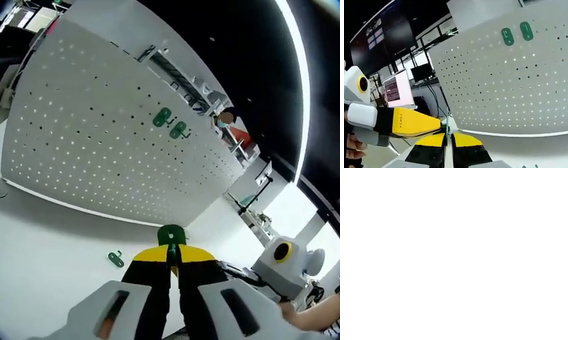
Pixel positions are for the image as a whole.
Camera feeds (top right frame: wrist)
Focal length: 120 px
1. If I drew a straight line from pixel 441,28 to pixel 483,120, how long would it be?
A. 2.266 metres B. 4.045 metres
B
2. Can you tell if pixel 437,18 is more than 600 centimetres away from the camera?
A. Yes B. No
B
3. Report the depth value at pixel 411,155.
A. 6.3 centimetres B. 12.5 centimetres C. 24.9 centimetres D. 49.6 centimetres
A
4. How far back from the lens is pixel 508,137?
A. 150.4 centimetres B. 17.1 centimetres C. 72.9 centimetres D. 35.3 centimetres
D
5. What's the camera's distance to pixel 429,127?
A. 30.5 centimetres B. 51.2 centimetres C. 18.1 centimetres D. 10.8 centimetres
D
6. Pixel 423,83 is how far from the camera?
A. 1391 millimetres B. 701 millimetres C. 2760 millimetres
C
